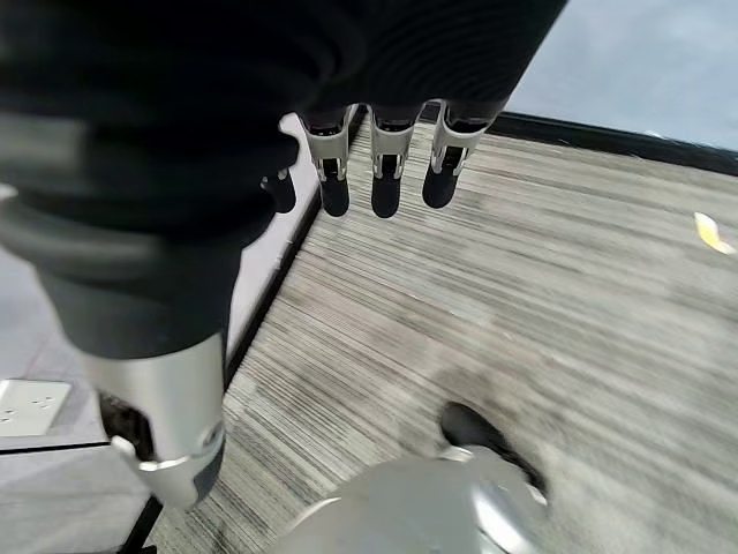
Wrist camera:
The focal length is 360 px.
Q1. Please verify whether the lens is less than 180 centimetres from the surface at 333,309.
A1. yes

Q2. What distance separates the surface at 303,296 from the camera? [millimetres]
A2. 826

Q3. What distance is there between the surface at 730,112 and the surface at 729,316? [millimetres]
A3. 296

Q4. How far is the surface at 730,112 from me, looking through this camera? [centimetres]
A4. 48.6

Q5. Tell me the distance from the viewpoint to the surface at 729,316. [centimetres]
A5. 54.9

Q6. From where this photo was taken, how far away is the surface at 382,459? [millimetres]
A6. 682

